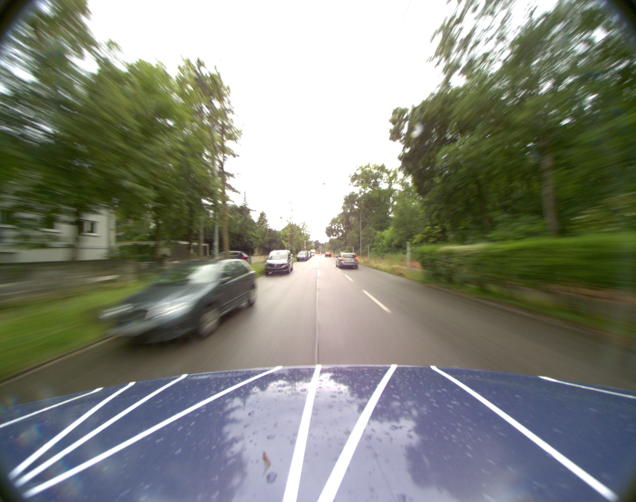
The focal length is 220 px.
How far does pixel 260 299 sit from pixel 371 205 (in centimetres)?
4915

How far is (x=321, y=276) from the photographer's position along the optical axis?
48.2ft

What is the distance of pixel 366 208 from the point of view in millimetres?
59687

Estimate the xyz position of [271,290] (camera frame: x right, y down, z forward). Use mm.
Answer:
(-2155, 1661, 10000)

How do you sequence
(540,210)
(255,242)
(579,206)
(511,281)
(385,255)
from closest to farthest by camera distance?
1. (511,281)
2. (579,206)
3. (540,210)
4. (255,242)
5. (385,255)

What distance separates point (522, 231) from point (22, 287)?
19.9 m

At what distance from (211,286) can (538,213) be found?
21871 millimetres

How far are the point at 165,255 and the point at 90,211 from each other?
1173cm

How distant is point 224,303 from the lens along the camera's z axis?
4918 mm

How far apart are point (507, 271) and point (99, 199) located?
15221mm

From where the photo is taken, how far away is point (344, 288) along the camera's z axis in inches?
391

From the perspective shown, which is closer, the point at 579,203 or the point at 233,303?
the point at 233,303

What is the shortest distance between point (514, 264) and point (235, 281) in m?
7.07

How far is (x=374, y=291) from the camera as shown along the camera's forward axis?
924cm

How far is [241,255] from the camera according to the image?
23.9 m

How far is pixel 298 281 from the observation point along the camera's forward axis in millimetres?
12678

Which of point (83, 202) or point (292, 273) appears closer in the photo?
point (83, 202)

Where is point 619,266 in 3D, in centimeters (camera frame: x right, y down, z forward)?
(499, 22, 371)

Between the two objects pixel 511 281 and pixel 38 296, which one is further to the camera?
pixel 38 296

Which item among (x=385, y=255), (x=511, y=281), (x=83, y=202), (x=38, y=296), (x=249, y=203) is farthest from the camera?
(x=249, y=203)

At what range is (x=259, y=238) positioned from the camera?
2878 cm

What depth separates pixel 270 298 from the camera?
8.27 m

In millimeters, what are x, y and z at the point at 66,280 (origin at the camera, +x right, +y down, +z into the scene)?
(-8384, 892, 7401)
